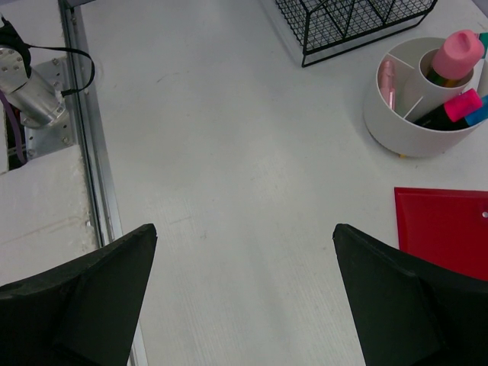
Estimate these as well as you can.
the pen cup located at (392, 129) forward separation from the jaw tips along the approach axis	232 millimeters
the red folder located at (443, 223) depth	401 millimeters
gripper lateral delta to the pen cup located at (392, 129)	193 millimeters right
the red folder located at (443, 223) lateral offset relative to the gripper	267 millimeters right
